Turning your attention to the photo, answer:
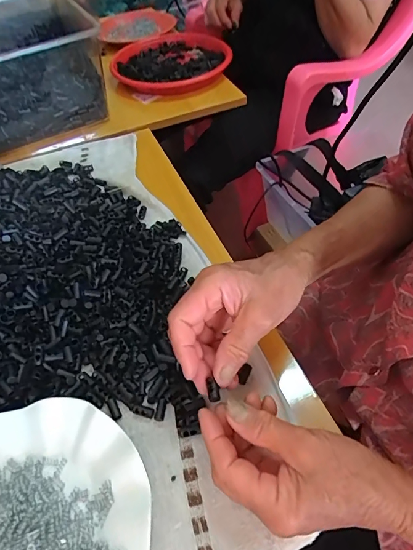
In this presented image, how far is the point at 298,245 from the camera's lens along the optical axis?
0.336 meters

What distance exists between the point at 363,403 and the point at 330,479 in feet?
0.421

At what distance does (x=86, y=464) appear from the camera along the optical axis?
310mm

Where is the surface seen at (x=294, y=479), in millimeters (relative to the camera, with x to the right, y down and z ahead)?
(57, 132, 243)

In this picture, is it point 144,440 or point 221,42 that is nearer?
point 144,440

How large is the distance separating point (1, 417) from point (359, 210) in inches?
15.29

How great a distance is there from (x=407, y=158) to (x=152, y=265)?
0.945 feet

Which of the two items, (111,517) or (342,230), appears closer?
(111,517)

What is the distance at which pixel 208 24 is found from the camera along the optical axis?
825 millimetres

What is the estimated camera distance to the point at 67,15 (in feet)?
2.366

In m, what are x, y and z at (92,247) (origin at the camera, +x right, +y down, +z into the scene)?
(-0.134, -0.033, 0.444)

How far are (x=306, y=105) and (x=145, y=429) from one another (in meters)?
0.732

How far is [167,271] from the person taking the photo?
436mm

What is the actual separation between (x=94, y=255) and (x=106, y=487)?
0.243 metres

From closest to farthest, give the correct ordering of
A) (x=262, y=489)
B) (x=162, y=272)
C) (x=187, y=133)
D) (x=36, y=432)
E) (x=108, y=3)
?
(x=262, y=489) → (x=36, y=432) → (x=162, y=272) → (x=187, y=133) → (x=108, y=3)

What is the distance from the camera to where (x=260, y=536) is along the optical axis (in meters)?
0.280

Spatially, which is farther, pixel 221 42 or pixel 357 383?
pixel 221 42

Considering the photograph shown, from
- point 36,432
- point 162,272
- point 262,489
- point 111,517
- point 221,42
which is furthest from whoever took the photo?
point 221,42

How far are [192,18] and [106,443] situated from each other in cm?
108.0

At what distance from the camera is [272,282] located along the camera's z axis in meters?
0.293

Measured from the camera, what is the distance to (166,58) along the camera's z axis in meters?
0.805

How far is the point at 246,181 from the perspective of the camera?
88.1 centimetres

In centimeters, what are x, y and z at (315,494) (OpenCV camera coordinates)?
(6.7, 13.6, 23.4)
